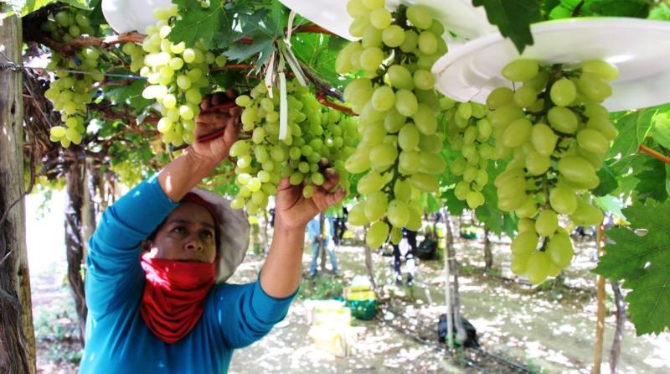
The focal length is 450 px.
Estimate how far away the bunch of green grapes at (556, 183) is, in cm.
46.7
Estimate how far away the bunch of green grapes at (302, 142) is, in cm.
100.0
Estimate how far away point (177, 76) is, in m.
0.961
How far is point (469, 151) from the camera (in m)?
0.783
